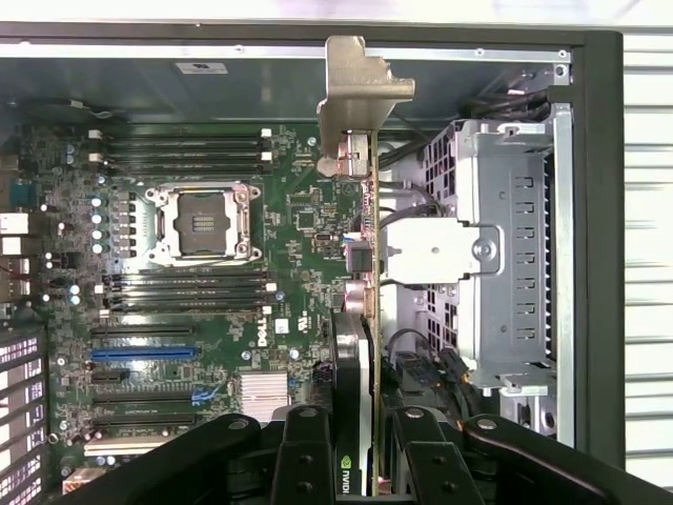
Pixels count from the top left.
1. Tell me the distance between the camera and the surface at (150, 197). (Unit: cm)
37.0 cm
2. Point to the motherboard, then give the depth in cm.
(296, 242), 38.0 cm
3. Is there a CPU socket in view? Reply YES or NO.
YES
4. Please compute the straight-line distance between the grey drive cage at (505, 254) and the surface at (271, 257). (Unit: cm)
19.8 cm
